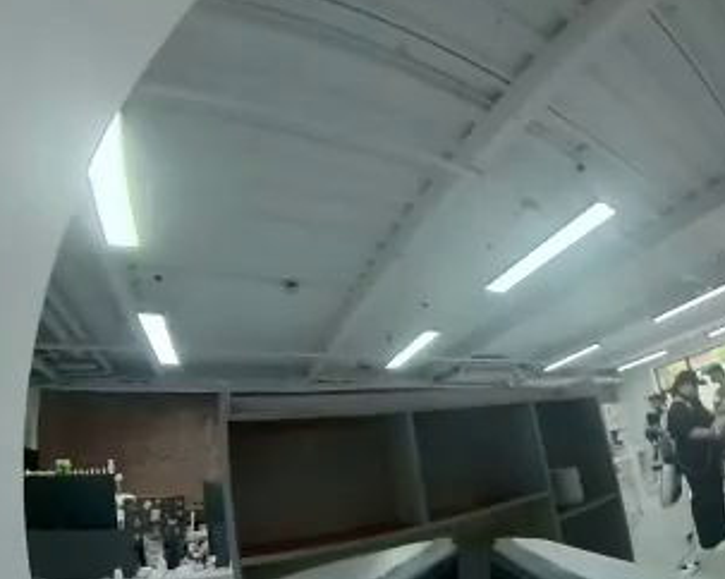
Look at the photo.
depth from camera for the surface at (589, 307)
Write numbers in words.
three hundred seventy-two centimetres
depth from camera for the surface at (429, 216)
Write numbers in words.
two hundred forty-six centimetres
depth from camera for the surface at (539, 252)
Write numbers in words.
two hundred forty-one centimetres
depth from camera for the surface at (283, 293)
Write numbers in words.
three hundred sixty-two centimetres
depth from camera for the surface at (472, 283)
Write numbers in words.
three hundred fifty-eight centimetres
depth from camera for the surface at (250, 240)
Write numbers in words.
two hundred ninety-three centimetres
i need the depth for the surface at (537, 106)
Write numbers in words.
one hundred sixty-four centimetres
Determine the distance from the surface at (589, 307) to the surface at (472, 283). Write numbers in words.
one hundred fifty-eight centimetres
